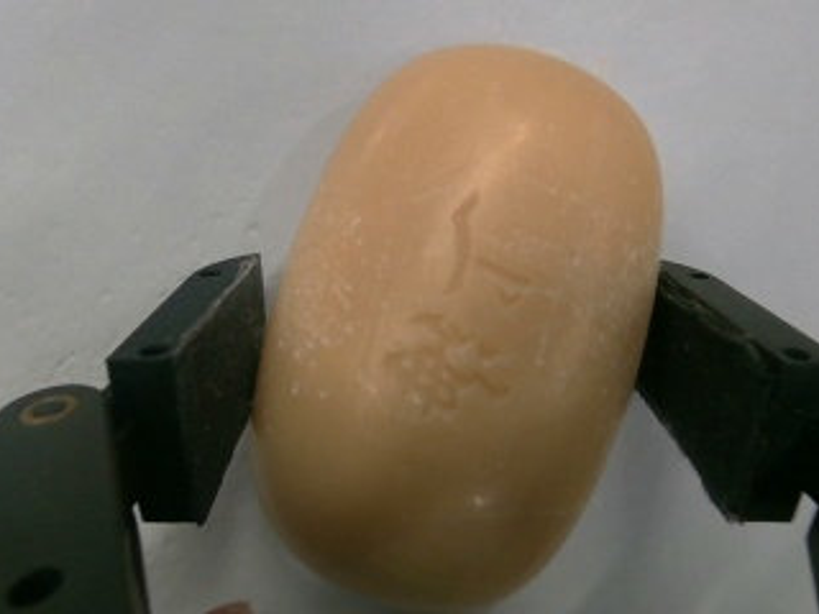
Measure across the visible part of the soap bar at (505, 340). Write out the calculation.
Real span ≈ 5.4 cm
Edges: (285, 268), (632, 383)
Span in pixels = sqrt((632 - 285)^2 + (383 - 268)^2) = 366 px
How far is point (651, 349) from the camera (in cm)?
9.2
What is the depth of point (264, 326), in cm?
9.4
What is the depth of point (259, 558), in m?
0.103
